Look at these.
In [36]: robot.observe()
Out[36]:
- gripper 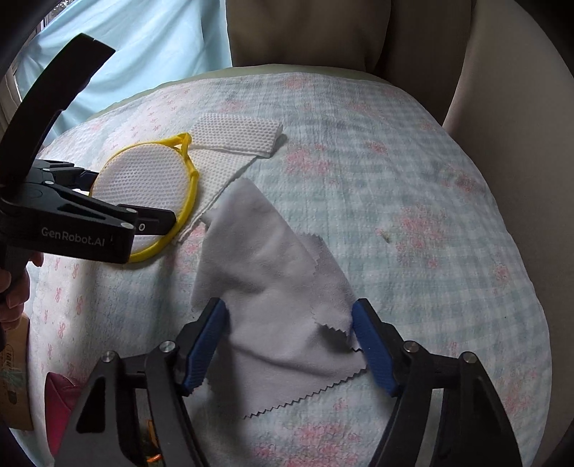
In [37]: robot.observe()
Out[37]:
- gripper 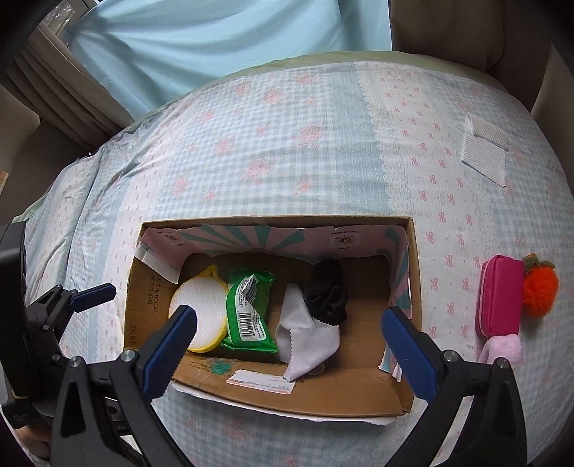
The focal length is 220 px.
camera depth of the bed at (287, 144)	14in
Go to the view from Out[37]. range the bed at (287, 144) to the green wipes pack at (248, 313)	11in
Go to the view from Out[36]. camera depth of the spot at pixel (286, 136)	8in
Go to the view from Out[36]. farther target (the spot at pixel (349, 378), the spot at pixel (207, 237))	The spot at pixel (207, 237)
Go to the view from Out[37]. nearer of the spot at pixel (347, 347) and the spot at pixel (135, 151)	The spot at pixel (347, 347)
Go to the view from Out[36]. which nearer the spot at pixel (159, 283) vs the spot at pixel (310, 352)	The spot at pixel (310, 352)
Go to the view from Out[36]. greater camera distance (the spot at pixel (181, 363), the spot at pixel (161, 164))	The spot at pixel (161, 164)
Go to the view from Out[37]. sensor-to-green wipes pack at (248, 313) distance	9in
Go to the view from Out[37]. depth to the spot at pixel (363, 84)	14in
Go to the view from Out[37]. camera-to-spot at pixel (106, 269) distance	16in
